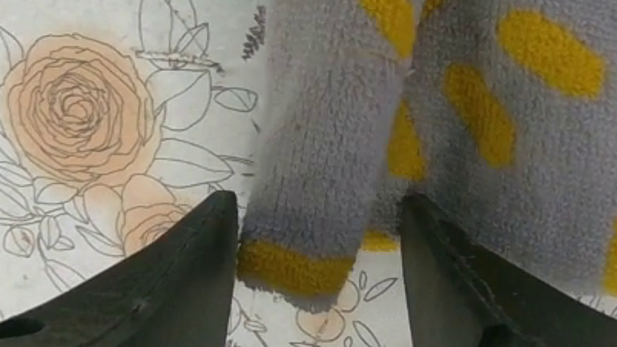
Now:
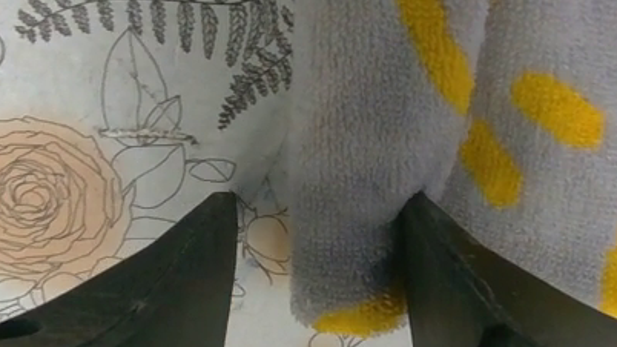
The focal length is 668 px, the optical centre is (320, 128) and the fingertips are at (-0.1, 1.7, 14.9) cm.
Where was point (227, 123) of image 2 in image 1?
[251, 53]
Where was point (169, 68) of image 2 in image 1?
out of view
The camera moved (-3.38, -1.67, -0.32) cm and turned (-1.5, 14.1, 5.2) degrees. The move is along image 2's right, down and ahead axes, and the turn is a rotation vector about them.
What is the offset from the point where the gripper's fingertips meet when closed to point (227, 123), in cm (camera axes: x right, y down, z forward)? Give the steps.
Same point in image 1: (251, 53)
Lens distortion: small
With the camera's turn undone = (251, 53) rotated by (1.5, -14.1, -5.2) degrees = (69, 45)
Shift in x = 69 - 227 = -158 px
Pixels from centre = 69 - 320 = -251 px
Depth = (focal length · move right - pixels from centre · move ahead) / shift = (668 · (-3.38) - (-251) · (-0.32)) / (-158) = (-2257.84 - 80.32) / (-158) = -2338.16 / (-158) = 14.8 cm
Right of the camera = (x - centre x) · depth / focal length = (227 - 320) · 14.8 / 668 = -2.1 cm
Down from the camera = (y - centre y) · depth / focal length = (123 - 128) · 14.8 / 668 = -0.1 cm
Offset = (right, down, depth) - fingertips = (-2.1, -0.1, 14.8) - (-0.1, 1.7, 14.9) = (-2.0, -1.8, -0.1) cm
Between the fingers? maybe
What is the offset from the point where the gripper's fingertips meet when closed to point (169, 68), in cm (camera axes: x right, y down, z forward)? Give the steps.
Same point in image 1: out of view, so can't triangulate
Estimated depth ≈ 14.2 cm
Right of the camera = (x - centre x) · depth / focal length = (169 - 320) · 14.2 / 668 = -3.2 cm
Down from the camera = (y - centre y) · depth / focal length = (68 - 128) · 14.2 / 668 = -1.3 cm
Offset = (right, down, depth) - fingertips = (-3.2, -1.3, 14.2) - (-0.1, 1.7, 14.9) = (-3.1, -3.0, -0.7) cm
Between the fingers? no
